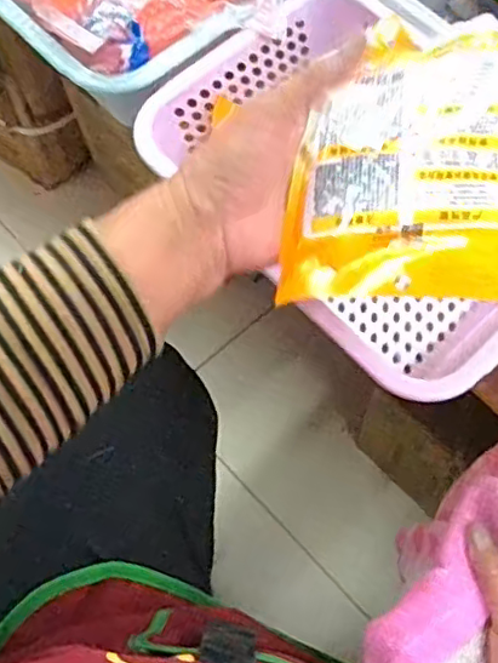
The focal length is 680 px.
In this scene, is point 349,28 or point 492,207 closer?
point 492,207

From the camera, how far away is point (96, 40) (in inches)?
19.97

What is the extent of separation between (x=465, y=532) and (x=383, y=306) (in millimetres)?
183

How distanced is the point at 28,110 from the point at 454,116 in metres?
0.794

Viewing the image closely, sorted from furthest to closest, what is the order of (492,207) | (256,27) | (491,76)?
(256,27), (491,76), (492,207)

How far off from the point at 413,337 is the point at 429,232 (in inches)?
6.60

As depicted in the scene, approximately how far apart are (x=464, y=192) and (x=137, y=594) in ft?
1.075

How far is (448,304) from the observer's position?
510mm

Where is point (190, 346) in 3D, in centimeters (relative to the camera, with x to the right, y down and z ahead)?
(-9.0, 2.4, 108.2)

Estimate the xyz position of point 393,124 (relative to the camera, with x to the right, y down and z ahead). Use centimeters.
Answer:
(8.0, -11.4, 38.0)

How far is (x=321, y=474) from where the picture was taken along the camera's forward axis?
37.81 inches

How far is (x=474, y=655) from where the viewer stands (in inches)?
14.46

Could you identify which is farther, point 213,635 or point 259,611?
point 259,611

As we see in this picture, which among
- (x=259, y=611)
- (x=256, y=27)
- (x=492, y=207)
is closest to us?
(x=492, y=207)

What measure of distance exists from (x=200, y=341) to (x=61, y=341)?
0.726 metres

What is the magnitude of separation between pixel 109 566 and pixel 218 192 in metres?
0.262

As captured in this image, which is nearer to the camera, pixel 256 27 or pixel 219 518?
pixel 256 27

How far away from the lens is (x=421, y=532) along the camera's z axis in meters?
0.453

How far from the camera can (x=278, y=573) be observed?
93.8 cm

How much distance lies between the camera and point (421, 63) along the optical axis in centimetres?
40.3

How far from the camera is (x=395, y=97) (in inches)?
15.39

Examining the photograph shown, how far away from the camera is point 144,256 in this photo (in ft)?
1.133

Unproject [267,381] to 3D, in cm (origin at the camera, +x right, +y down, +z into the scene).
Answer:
(2.7, 7.4, 100.3)
